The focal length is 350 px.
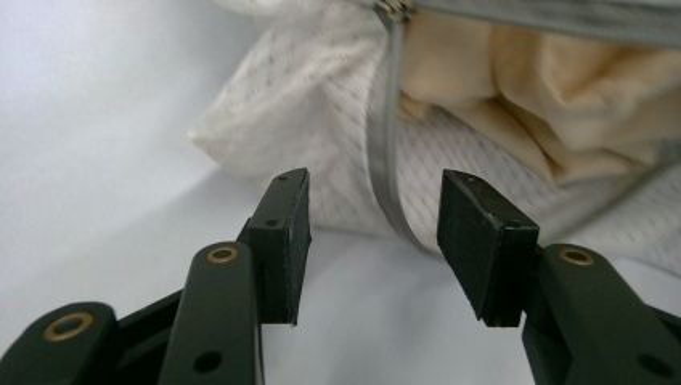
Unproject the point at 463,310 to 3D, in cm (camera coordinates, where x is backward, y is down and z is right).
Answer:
(-14.1, 4.8, 5.1)

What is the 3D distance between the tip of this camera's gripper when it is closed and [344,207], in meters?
0.020

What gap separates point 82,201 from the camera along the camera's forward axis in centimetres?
12.6

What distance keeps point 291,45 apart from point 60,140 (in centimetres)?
9.6

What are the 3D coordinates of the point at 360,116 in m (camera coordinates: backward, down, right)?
(-0.109, -0.024, 0.007)

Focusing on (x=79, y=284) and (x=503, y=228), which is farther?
(x=79, y=284)

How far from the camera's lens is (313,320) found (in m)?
0.128

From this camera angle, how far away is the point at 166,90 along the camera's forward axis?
148mm

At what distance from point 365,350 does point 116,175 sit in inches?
4.50

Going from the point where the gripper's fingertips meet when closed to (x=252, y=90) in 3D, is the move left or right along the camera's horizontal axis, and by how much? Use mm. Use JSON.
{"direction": "left", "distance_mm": 40}

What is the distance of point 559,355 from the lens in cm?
6.1

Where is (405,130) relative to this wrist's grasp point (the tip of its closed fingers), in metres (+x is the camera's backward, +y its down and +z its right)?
(-0.052, -0.035, 0.021)

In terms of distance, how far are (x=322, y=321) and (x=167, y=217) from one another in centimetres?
7.0

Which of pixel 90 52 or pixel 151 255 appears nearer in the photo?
pixel 151 255

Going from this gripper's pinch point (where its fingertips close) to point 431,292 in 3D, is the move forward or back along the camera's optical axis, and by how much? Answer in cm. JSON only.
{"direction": "forward", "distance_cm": 2.9}

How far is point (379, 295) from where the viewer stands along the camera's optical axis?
0.136 meters

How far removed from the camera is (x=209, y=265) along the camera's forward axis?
0.210ft

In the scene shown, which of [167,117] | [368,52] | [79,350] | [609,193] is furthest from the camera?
[609,193]

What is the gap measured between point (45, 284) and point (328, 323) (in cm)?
9.6

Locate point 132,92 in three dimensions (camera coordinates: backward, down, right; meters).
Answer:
(-0.144, -0.042, -0.086)

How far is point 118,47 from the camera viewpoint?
0.491ft

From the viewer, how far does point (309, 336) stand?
4.94 inches

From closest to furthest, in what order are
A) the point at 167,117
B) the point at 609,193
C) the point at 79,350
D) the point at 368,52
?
1. the point at 79,350
2. the point at 368,52
3. the point at 167,117
4. the point at 609,193

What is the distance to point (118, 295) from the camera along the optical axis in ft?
0.387

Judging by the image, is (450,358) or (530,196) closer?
(450,358)

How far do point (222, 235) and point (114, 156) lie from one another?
0.171ft

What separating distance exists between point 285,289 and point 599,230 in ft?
0.534
